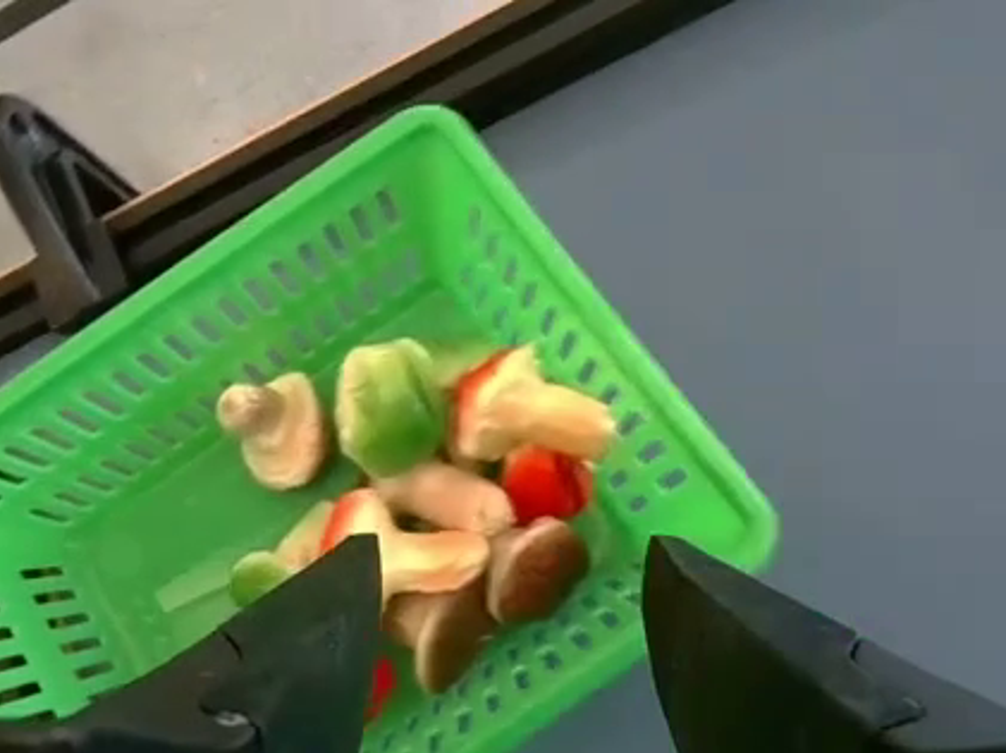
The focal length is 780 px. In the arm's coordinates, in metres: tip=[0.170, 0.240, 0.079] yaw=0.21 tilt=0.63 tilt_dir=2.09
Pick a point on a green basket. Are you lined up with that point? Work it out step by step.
Green basket: at (34, 596)
Where the gripper would land if lowered straight down: (558, 595)
Gap right in the image ≈ -0.126 m
Gap up in the image ≈ 0.001 m
Image right, in the arm's axes = (cos(yaw), sin(yaw)) = (cos(0.21), sin(0.21)) = (0.978, 0.208)
Image up, in the arm's axes = (-sin(yaw), cos(yaw)) = (-0.208, 0.978)
Move = gap right × image right + gap up × image up = -0.126 × (0.978, 0.208) + 0.001 × (-0.208, 0.978) = (-0.123, -0.025) m
Goal = tip + move = (0.170, 0.240) + (-0.123, -0.025) = (0.047, 0.215) m
Distance to move = √((-0.123)² + (-0.025)²) = 0.126 m
Lined up (within 0.02 m)? 0.126 ≥ 0.02, so no
